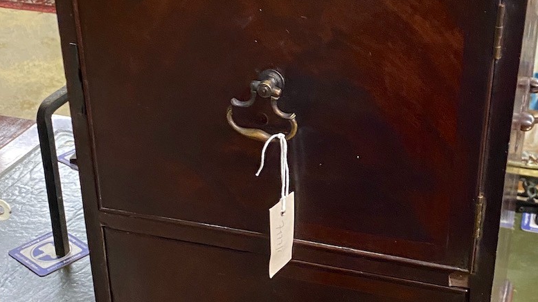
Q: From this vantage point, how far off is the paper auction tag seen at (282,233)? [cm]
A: Maybe 110.3cm.
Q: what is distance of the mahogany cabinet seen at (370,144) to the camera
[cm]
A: About 105.8cm from the camera.
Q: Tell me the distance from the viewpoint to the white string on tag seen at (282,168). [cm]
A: It's 107.9cm away.
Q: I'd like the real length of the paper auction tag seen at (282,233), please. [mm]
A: Around 70mm long.
